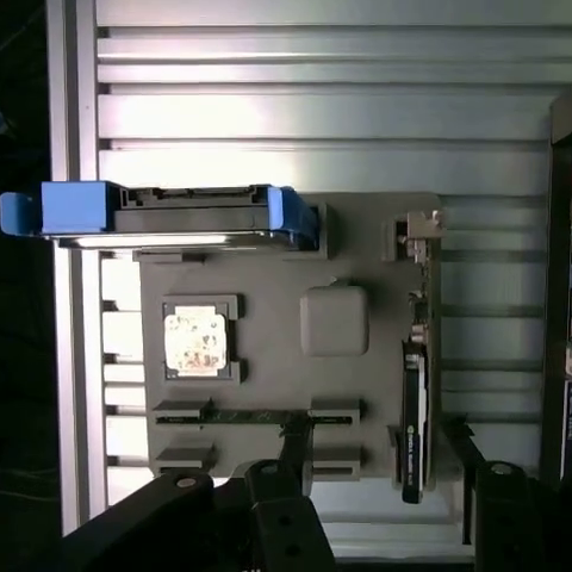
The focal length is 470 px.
(1) Please work out how wide the square metal CPU socket is.
Options: 76 millimeters | 49 millimeters | 31 millimeters | 20 millimeters
Solution: 49 millimeters
